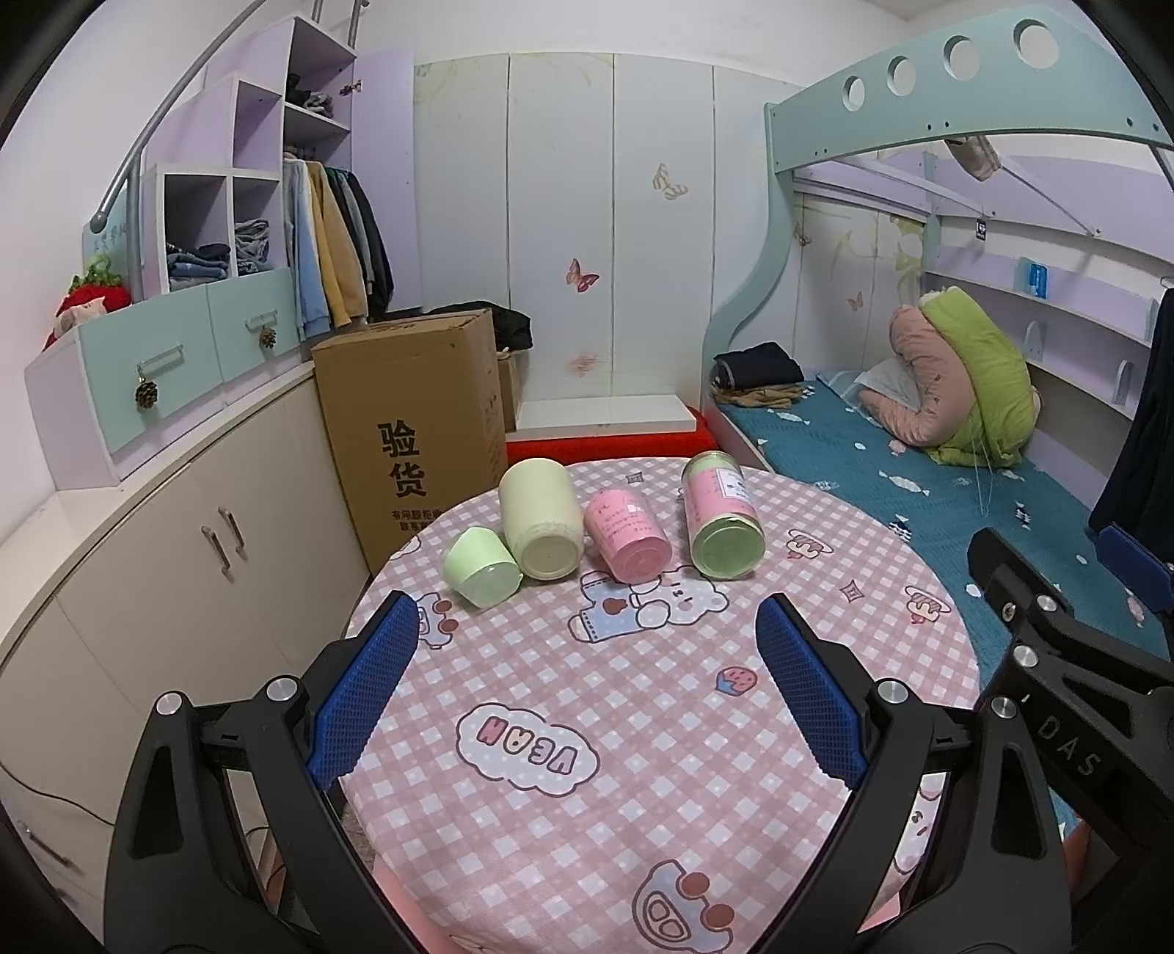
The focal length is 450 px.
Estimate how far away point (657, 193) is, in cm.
146.2
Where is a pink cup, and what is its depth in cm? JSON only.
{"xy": [625, 531], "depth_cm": 37.9}
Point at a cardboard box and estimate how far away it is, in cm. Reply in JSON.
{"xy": [507, 369], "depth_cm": 142.0}
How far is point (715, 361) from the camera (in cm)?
164.2
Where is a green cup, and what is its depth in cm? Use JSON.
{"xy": [483, 571], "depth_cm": 35.2}
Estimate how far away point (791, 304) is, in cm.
167.0
